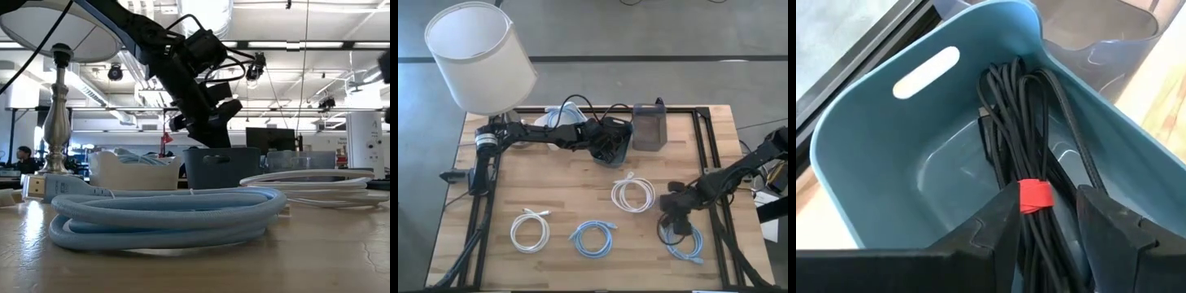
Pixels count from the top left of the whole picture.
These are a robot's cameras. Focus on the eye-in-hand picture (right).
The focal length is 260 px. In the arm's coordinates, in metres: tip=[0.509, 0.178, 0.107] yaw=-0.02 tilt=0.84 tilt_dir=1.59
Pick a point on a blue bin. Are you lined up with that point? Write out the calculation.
Blue bin: at (885, 122)
Spot straight below the gripper: (1046, 224)
Offset right in the picture ≈ -0.100 m
Offset up in the picture ≈ 0.060 m
Picture right, in the arm's axes = (cos(yaw), sin(yaw)) = (cos(-0.02), sin(-0.02)) = (1.000, -0.020)
Picture up, in the arm's axes = (-sin(yaw), cos(yaw)) = (0.020, 1.000)
Move = offset right × picture right + offset up × picture up = -0.100 × (1.000, -0.020) + 0.060 × (0.020, 1.000) = (-0.099, 0.062) m
Target = tip + move = (0.509, 0.178) + (-0.099, 0.062) = (0.410, 0.240) m
Distance to move = √((-0.099)² + 0.062²) = 0.117 m
Lined up (within 0.02 m)? 0.117 ≥ 0.02, so no
